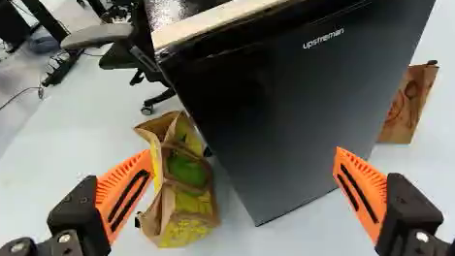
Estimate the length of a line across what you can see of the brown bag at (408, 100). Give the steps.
Real span ≈ 34.7 cm
Edges: (393, 143), (423, 64)
Apparent span = √((423 - 393)² + (143 - 64)²) = 85 px
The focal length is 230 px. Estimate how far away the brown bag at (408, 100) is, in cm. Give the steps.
Distance = focal length × real span / apparent span = 230 × 34.7 / 85 = 93.9 cm
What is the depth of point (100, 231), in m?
0.117
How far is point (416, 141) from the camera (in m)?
0.968
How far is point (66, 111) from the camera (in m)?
1.590
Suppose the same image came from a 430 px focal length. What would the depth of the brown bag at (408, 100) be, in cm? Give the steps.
Distance = focal length × real span / apparent span = 430 × 34.7 / 85 = 175.5 cm
